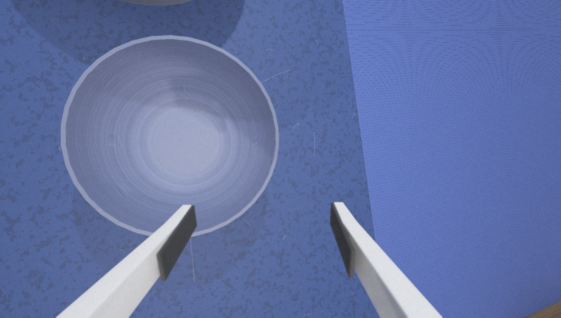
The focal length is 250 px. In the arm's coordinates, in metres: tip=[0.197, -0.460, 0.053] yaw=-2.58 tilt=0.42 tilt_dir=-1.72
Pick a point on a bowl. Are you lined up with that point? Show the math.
Bowl: at (169, 134)
Spot straight below the gripper: (239, 193)
Error right in the image ≈ -0.066 m
Error up in the image ≈ 0.059 m
Image right, in the arm's axes = (cos(yaw), sin(yaw)) = (cos(-2.58), sin(-2.58)) = (-0.846, -0.533)
Image up, in the arm's axes = (-sin(yaw), cos(yaw)) = (0.533, -0.846)
Move = error right · image right + error up · image up = -0.066 · (-0.846, -0.533) + 0.059 · (0.533, -0.846) = (0.087, -0.015) m
New position = tip + move = (0.197, -0.460) + (0.087, -0.015) = (0.284, -0.475) m
Length of the move = √(0.087² + (-0.015)²) = 0.088 m
Lined up (within 0.02 m)? 0.088 ≥ 0.02, so no
